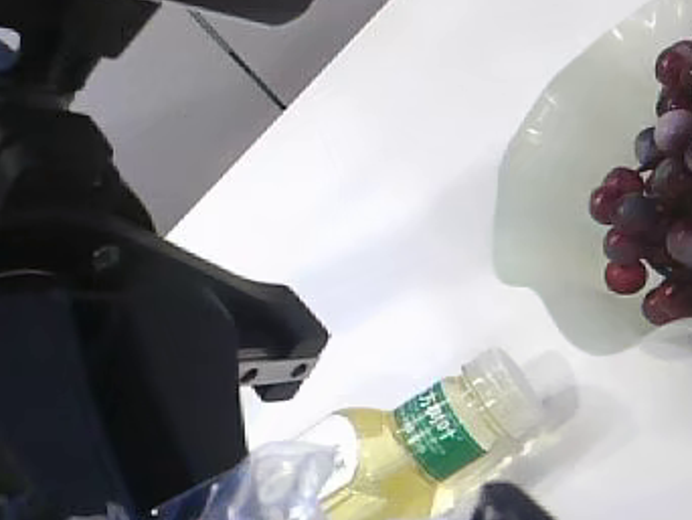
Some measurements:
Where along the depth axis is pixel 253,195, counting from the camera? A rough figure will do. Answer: 78 cm.
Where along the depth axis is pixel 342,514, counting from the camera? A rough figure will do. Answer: 47 cm.
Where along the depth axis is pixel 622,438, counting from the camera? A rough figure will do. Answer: 46 cm.
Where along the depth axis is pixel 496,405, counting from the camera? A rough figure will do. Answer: 46 cm.
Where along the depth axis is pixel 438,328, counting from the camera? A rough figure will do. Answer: 57 cm.
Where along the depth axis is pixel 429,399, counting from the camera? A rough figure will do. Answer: 48 cm.
